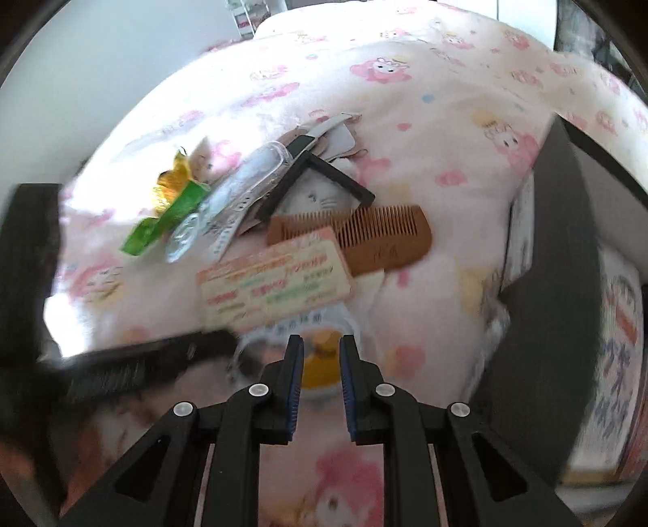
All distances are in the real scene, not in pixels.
How far is pixel [247, 190] from pixel [487, 337]? Use a full sentence.
Pixel [247, 190] and pixel [487, 337] sit about 0.214 m from each other.
How far is pixel [241, 236] from pixel [184, 249]? Use a full sentence.
Pixel [241, 236] and pixel [184, 249] sit about 0.057 m from each other.
How far is pixel [279, 180] from pixel [357, 245]? Use a full sentence.
Pixel [279, 180] and pixel [357, 245] sit about 0.081 m from each other.
